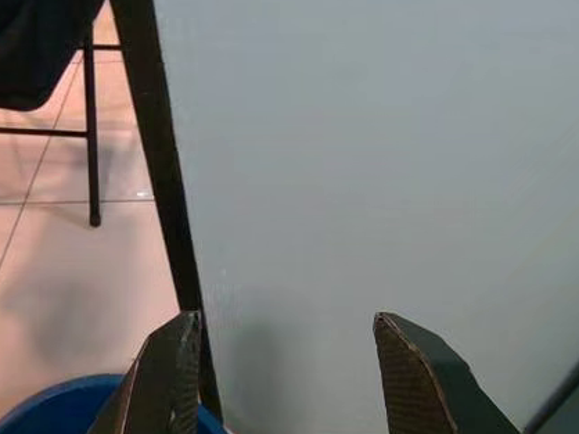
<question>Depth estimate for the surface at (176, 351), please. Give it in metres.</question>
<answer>0.087 m.</answer>
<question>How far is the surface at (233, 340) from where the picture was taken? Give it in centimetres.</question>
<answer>58.5 cm.</answer>
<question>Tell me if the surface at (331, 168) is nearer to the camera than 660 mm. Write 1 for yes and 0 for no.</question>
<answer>1</answer>
